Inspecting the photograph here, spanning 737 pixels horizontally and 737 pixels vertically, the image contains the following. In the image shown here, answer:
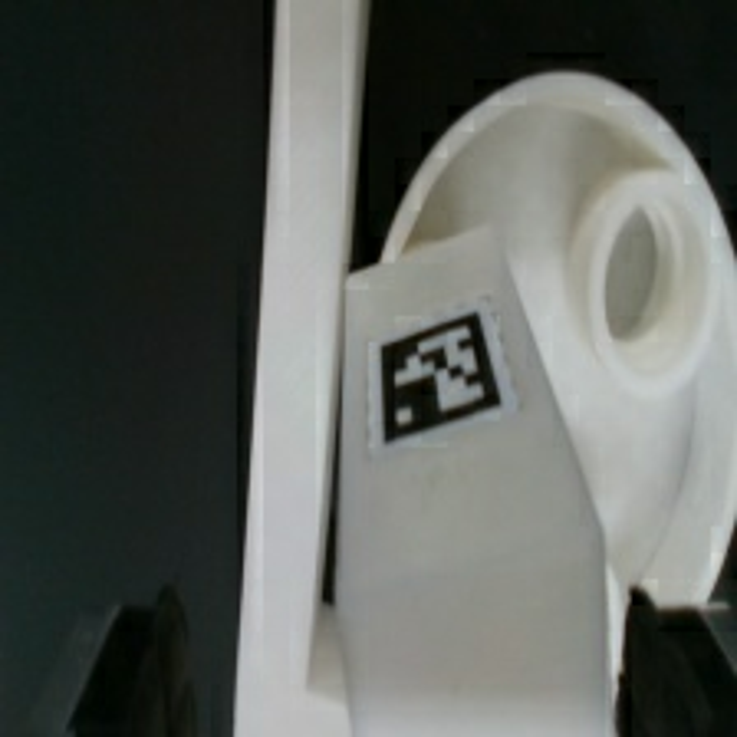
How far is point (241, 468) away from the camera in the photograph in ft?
0.575

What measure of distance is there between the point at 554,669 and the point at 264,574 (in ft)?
0.317

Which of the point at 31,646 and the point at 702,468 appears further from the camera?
the point at 31,646

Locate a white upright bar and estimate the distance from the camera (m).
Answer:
(314,330), 0.137 m

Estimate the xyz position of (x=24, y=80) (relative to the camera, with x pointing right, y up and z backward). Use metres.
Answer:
(-0.108, 0.049, -0.161)

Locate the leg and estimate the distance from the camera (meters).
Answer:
(445, 396), 0.089 meters

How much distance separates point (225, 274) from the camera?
0.545 feet

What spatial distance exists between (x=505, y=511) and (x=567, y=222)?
0.302 feet

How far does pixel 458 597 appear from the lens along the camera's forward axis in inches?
2.66

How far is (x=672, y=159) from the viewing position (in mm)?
127

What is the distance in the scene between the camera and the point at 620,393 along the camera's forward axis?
0.501 feet

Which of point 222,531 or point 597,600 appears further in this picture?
point 222,531

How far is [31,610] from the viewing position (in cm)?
18.7

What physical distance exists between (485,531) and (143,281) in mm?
136

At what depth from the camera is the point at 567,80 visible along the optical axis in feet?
0.412

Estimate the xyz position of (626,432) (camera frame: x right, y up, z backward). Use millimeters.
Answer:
(75, -12, -154)

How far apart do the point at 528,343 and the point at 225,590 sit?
12.9 centimetres

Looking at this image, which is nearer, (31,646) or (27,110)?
(27,110)

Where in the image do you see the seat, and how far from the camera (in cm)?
(511, 166), 14.6 cm

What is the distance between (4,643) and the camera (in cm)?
19.0
